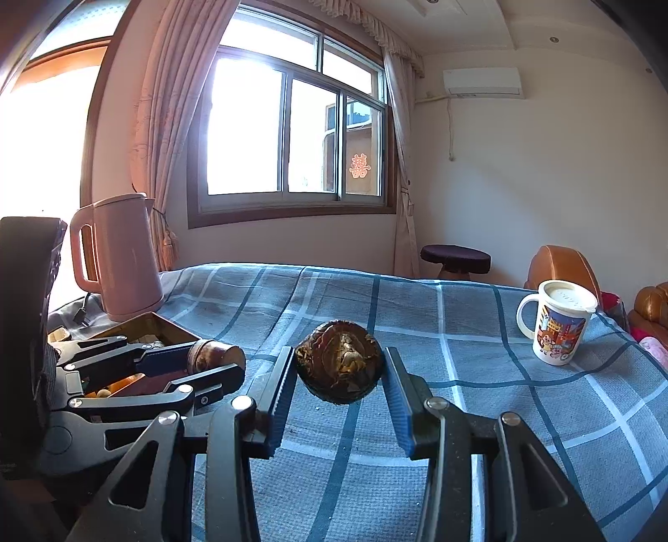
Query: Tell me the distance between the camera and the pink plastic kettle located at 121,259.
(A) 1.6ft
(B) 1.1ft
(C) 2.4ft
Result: B
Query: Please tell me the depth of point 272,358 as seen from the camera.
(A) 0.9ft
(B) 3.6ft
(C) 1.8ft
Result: A
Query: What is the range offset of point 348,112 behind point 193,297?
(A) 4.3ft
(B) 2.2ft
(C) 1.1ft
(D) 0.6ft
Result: A
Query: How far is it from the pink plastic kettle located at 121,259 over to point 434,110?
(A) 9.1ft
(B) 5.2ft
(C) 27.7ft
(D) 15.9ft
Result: A
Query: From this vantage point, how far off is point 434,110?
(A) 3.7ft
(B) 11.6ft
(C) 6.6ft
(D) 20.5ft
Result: C
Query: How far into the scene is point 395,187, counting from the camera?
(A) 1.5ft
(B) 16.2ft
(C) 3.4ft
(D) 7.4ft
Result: D
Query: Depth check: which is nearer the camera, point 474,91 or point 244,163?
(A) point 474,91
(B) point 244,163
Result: B
